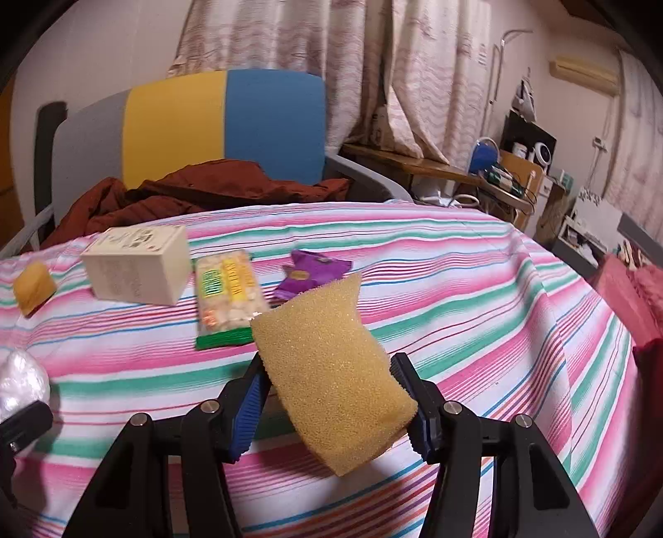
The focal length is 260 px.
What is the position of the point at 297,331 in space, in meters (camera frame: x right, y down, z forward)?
(-0.012, 0.016, 0.097)

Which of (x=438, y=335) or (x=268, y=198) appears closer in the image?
(x=438, y=335)

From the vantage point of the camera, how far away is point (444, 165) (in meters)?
1.050

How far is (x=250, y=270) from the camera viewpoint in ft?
0.665

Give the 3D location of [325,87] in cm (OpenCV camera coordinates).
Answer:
(-1.8, -85.1, 82.3)

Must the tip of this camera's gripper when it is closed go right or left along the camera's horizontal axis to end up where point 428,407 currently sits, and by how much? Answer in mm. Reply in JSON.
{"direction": "right", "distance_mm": 30}

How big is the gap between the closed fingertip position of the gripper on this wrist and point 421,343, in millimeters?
86

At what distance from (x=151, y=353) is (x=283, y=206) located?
0.288 m

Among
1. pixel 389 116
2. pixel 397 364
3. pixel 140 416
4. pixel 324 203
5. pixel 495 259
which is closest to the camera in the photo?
pixel 140 416

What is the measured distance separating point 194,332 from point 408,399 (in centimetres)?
15.3

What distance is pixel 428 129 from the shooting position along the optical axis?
41.34 inches

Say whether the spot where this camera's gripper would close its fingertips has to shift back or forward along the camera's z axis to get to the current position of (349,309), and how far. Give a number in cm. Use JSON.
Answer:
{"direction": "back", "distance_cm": 2.9}

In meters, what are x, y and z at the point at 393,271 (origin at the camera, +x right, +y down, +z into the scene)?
(0.065, -0.019, 0.257)

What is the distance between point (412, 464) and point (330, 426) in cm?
7.8

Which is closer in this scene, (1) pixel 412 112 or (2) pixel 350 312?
(2) pixel 350 312

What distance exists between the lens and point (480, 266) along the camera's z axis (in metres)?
0.300

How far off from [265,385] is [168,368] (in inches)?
3.58

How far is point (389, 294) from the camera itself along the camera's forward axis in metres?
0.226

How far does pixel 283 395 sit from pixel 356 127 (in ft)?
4.141

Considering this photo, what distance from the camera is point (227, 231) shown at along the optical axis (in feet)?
0.946

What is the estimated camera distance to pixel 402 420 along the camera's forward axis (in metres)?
0.068

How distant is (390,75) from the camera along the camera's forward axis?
815 mm

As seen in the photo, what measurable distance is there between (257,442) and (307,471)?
0.098 ft

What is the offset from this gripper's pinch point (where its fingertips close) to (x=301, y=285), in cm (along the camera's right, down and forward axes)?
(-2.3, -4.0, 6.2)

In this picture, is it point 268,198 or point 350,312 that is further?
point 268,198

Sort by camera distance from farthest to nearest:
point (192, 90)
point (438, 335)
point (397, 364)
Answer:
1. point (192, 90)
2. point (438, 335)
3. point (397, 364)

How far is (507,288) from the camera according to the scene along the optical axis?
265mm
